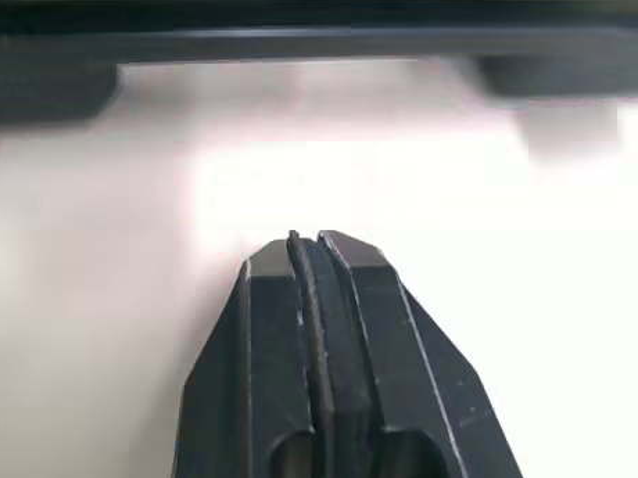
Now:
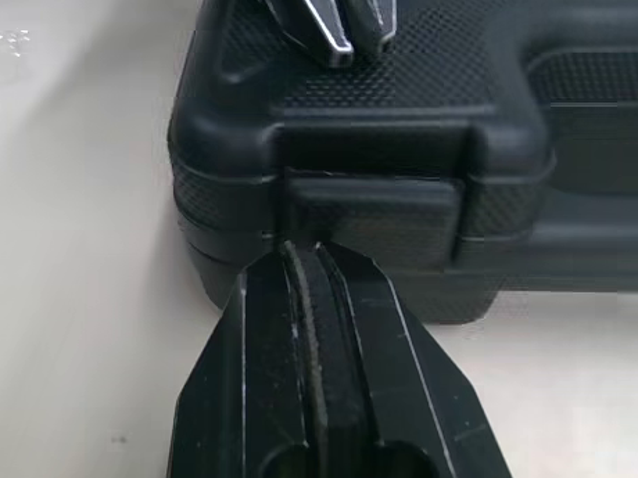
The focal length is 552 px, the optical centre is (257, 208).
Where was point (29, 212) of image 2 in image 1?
out of view
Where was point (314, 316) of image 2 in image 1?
on the gripper
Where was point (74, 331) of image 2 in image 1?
out of view
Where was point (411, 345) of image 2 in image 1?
on the gripper
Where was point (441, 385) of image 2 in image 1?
on the gripper
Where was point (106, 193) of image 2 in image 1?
out of view
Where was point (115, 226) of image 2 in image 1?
out of view
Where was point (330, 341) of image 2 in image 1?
on the gripper
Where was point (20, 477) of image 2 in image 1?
out of view
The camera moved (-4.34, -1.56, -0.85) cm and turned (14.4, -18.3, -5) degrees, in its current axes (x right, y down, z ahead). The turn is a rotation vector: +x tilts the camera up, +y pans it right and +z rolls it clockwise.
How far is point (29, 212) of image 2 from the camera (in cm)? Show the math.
Same point in image 1: out of view, so can't triangulate
Depth by eye ≈ 16.4 cm
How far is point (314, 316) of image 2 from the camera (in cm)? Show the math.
Same point in image 1: it moves with the camera, so can't triangulate
Depth by eye ≈ 6.7 cm
